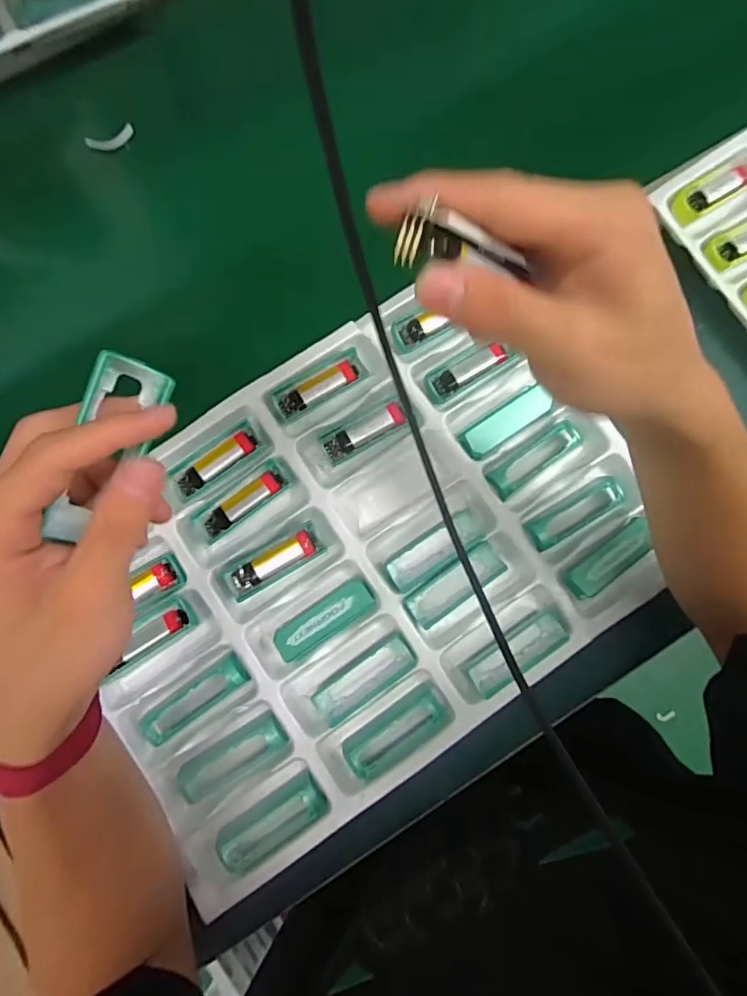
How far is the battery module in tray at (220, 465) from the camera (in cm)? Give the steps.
Edge pixels: (179, 488), (253, 434)
Physical size ≈ 7.4 cm
Size in the image = √((253 − 179)² + (488 − 434)²) = 92 px
Focal length ≈ 520 px
Distance from the camera = focal length × physical size / size in the image = 520 × 7.4 / 92 = 41.8 cm
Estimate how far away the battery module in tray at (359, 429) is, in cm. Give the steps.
Edge pixels: (326, 453), (402, 409)
Physical size ≈ 7.3 cm
Size in the image = √((402 − 326)² + (453 − 409)²) = 88 px
Distance from the camera = focal length × physical size / size in the image = 520 × 7.3 / 88 = 43.1 cm
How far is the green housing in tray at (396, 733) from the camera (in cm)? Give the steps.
Edge pixels: (350, 769), (444, 702)
Physical size ≈ 8.6 cm
Size in the image = √((444 − 350)² + (769 − 702)²) = 115 px
Distance from the camera = focal length × physical size / size in the image = 520 × 8.6 / 115 = 38.9 cm
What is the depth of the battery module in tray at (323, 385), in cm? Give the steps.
Edge pixels: (279, 411), (356, 366)
Physical size ≈ 7.4 cm
Size in the image = √((356 − 279)² + (411 − 366)²) = 89 px
Distance from the camera = focal length × physical size / size in the image = 520 × 7.4 / 89 = 43.2 cm
